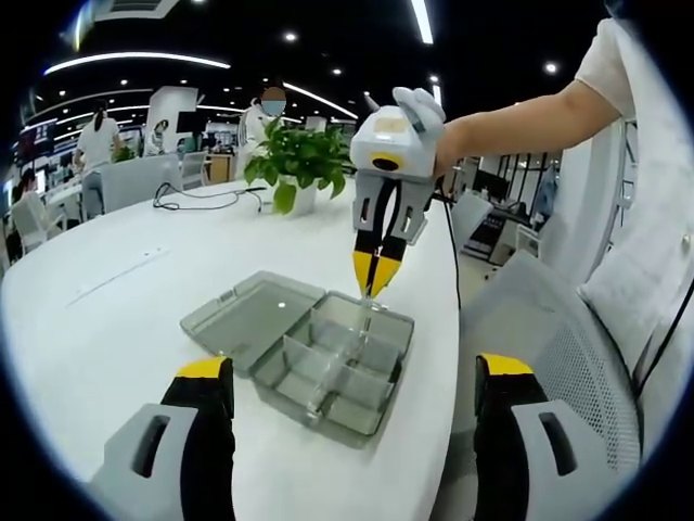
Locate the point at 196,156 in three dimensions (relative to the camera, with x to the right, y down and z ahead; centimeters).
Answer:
(-198.4, -130.6, 220.9)

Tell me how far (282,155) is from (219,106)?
208.92 inches

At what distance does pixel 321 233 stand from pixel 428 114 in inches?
18.98

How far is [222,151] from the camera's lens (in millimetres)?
3938

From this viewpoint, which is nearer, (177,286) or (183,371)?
(183,371)

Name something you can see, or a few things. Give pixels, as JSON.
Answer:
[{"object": "short clear divider", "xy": [367, 315]}]

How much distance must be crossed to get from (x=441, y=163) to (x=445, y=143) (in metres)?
0.025

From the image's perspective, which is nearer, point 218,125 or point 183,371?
point 183,371

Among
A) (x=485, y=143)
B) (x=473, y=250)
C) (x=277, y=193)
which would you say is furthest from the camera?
(x=473, y=250)

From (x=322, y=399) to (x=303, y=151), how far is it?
0.622 meters

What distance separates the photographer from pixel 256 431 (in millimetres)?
149

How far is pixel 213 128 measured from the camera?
3863 mm

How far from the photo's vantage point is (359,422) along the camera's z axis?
0.586 ft

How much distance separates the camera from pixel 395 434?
17.0 cm

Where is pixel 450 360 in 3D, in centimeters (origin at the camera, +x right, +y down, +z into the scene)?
(13.3, 13.8, 26.8)

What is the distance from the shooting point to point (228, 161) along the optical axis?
12.654ft

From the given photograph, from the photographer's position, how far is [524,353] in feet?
0.660

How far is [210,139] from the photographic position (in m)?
3.805
